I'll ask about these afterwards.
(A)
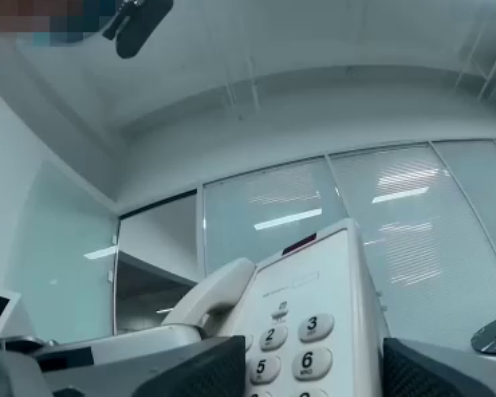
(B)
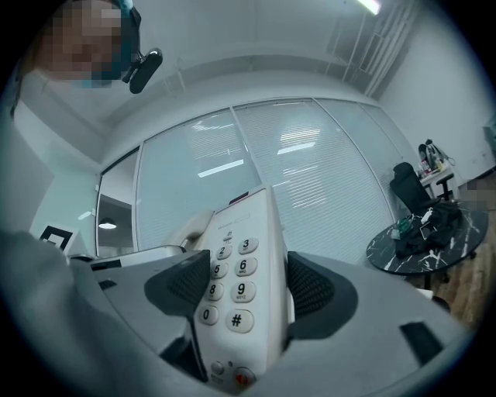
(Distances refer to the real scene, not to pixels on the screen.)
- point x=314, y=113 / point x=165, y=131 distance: 5.4 ft.
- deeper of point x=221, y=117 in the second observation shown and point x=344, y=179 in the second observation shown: Point x=221, y=117 in the second observation shown.
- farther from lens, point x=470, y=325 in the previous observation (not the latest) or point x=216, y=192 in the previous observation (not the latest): Point x=216, y=192 in the previous observation (not the latest).
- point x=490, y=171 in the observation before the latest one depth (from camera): 3.5 ft.
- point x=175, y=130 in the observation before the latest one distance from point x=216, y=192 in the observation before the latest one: 3.9 ft.
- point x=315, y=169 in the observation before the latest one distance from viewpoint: 5.1 ft.
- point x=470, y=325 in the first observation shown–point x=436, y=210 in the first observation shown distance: 2.8 ft.
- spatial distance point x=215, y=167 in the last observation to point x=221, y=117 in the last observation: 2.0 ft.
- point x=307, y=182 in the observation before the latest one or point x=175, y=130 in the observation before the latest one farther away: Point x=175, y=130 in the observation before the latest one.
